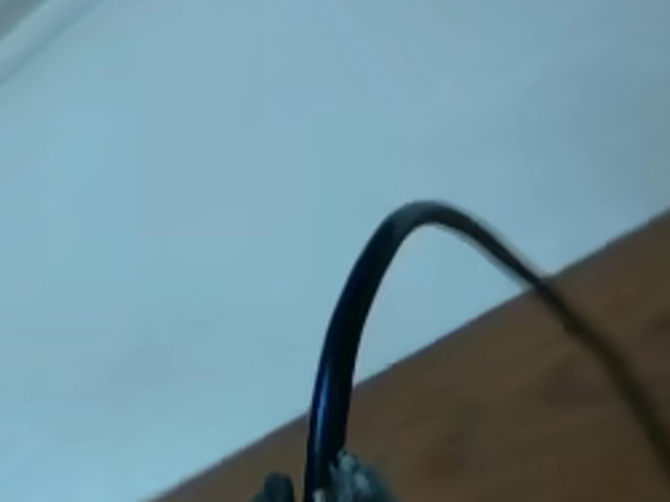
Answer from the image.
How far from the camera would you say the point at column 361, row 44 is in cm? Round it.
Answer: Approx. 47 centimeters
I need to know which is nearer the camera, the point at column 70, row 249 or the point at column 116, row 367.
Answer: The point at column 70, row 249
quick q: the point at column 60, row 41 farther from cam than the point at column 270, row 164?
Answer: No
